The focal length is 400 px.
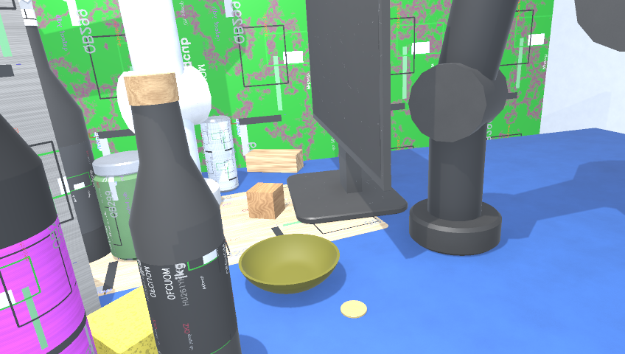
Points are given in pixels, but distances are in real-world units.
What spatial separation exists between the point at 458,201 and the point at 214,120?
0.426m

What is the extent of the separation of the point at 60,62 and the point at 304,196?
2.335ft

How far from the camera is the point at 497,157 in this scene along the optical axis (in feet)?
2.700

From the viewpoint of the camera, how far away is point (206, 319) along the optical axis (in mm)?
272

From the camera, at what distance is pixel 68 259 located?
254mm

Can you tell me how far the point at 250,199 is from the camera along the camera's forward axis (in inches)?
23.49

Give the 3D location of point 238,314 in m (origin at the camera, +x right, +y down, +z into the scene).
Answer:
(-0.072, 0.133, 0.385)

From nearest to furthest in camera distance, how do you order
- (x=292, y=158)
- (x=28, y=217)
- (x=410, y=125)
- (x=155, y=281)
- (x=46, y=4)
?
(x=28, y=217), (x=155, y=281), (x=292, y=158), (x=46, y=4), (x=410, y=125)

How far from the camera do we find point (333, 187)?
2.240ft

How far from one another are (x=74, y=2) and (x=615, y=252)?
1.105 metres

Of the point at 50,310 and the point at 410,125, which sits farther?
the point at 410,125

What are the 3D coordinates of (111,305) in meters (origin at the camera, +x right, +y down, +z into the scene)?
(-0.174, 0.111, 0.345)

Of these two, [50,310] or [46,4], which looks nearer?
[50,310]

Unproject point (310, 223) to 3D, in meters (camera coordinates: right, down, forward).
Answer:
(-0.003, 0.067, 0.570)

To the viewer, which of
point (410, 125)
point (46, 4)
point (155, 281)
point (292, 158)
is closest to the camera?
point (155, 281)

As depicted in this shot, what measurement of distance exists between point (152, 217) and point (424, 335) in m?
0.242

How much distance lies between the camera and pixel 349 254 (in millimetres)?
482

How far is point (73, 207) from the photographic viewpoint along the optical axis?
0.349 m

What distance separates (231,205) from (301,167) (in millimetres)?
216

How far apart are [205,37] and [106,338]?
2.702 feet

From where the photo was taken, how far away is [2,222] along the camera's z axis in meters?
0.208

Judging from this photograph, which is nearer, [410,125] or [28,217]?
[28,217]

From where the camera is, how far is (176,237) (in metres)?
0.248
